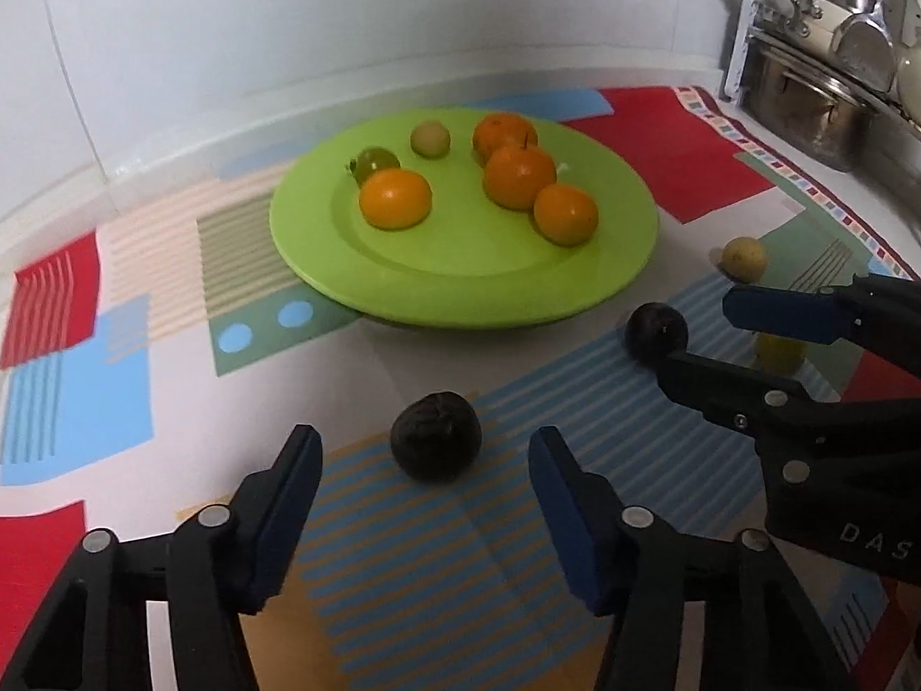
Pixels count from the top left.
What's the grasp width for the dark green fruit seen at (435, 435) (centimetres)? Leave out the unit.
2.9
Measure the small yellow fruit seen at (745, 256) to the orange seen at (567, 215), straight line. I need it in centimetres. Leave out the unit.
10.7
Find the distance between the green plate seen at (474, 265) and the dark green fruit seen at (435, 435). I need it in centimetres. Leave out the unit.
10.0
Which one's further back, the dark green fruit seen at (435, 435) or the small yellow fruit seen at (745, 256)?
small yellow fruit
